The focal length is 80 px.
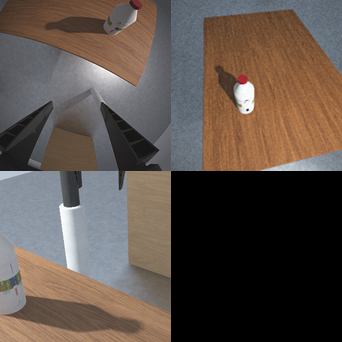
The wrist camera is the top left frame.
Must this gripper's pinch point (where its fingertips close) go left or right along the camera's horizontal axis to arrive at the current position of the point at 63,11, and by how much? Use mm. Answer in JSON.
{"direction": "left", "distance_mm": 70}

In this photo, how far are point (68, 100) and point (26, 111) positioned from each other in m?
0.962

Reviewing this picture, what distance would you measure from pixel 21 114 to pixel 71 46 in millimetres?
1839

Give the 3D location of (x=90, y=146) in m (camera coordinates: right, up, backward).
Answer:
(0.097, -1.182, -1.261)

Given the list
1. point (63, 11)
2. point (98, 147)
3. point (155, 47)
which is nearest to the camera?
point (63, 11)

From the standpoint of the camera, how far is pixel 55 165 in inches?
25.86

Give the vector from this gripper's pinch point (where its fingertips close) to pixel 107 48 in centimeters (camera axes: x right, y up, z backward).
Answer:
(10.3, 18.0, -13.8)

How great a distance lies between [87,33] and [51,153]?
1.423m

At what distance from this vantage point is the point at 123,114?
142.5 cm

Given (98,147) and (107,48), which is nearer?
(107,48)

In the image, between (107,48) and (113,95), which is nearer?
(107,48)

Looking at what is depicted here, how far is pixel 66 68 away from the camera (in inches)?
44.43

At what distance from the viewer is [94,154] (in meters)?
1.108

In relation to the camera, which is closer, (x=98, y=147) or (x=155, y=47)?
(x=155, y=47)

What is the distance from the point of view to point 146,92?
1.341 meters

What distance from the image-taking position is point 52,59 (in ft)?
3.540

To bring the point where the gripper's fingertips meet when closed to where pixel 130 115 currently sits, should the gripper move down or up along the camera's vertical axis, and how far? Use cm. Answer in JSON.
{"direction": "down", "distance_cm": 57.8}

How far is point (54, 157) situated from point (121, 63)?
1.365m

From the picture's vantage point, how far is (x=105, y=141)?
63.80 inches

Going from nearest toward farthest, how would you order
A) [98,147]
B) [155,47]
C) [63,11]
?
[63,11] < [155,47] < [98,147]

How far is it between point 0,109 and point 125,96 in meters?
2.988

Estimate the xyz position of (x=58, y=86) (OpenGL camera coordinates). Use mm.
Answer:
(-409, -10, -1189)

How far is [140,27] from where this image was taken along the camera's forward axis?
0.854 feet

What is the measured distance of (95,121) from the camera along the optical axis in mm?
1413

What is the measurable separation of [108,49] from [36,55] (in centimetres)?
117.0

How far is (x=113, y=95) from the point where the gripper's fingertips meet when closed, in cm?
124.7

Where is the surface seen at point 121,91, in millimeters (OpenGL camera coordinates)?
(605, -94, -1282)
